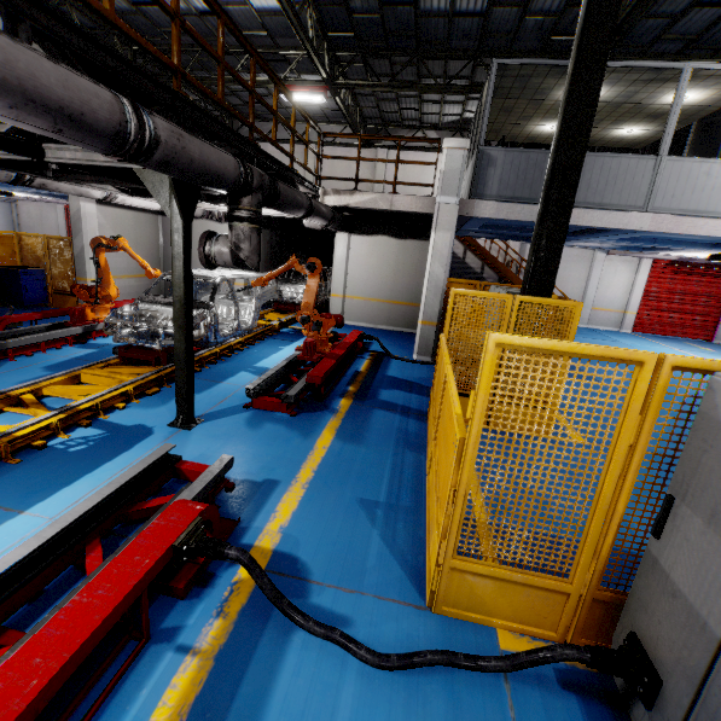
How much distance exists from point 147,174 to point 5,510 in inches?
157

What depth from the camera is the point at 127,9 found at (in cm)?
1190

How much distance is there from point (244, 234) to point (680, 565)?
570 centimetres

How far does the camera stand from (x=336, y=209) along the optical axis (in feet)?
37.3

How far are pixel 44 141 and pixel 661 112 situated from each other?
14.2 m

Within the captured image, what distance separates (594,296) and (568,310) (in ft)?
55.0

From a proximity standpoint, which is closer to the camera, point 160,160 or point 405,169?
point 160,160

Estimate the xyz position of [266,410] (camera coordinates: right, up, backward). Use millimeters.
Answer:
(-1576, -826, -6382)

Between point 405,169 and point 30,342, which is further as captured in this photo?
point 405,169

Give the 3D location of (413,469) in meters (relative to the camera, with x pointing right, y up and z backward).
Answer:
(0.69, -1.43, -5.09)

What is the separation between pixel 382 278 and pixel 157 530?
12.4 meters

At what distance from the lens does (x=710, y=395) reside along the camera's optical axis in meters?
2.20

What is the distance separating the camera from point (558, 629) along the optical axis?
9.52 ft

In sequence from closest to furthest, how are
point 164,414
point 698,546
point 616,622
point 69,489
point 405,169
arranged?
point 698,546 < point 616,622 < point 69,489 < point 164,414 < point 405,169

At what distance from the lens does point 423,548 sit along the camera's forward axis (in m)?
3.70

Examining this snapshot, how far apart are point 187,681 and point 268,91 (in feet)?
67.3

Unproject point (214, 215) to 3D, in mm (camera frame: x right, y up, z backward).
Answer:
(-4864, 4800, -12734)

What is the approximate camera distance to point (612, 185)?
30.2ft

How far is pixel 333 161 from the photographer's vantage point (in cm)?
2107

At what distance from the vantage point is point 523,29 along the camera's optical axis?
11.2m

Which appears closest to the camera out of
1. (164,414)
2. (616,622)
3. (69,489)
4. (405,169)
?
(616,622)

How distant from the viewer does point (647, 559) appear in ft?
8.21

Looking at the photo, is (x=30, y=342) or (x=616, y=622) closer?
(x=616, y=622)
